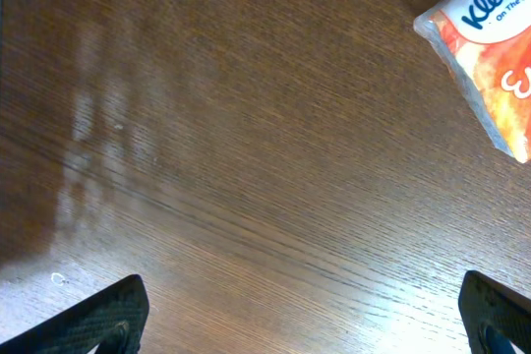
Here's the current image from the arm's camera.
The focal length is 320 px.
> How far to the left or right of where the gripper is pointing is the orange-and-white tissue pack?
8.2 cm right
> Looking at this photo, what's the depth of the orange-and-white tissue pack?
11.6 cm
